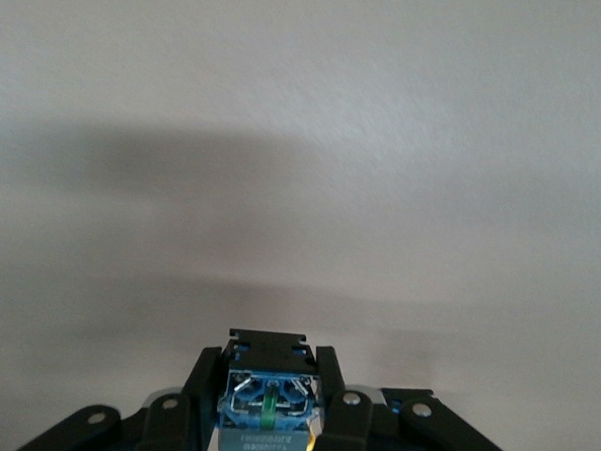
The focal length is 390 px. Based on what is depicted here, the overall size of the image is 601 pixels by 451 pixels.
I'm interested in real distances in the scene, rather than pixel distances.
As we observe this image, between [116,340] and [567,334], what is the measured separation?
270 mm

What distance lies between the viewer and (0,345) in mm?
215

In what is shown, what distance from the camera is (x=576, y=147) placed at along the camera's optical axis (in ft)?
0.713

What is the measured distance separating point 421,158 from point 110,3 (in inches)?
6.81

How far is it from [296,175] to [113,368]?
15.3 cm

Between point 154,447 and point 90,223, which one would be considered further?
point 90,223

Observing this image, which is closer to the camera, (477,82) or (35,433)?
(477,82)

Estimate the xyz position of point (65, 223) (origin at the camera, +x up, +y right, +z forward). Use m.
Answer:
(0.001, -0.125, 0.204)

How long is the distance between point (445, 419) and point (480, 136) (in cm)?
15.8

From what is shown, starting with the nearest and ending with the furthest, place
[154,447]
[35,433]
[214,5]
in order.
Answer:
[154,447] < [214,5] < [35,433]

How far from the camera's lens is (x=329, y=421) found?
10.6 centimetres

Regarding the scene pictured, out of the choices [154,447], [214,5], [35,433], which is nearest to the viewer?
[154,447]

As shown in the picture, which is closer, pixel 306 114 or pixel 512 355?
pixel 306 114

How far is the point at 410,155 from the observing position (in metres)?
0.211

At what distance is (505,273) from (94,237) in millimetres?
232

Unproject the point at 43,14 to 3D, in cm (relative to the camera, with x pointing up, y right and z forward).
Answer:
(10.0, -12.3, 18.3)

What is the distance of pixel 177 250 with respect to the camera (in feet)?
0.696

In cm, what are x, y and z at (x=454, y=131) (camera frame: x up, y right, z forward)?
(5.0, 8.2, 21.0)

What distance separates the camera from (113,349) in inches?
8.70

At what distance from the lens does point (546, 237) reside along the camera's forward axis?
8.95 inches

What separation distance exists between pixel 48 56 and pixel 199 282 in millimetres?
135

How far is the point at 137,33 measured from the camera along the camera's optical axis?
0.188 meters

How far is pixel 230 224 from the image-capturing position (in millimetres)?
211
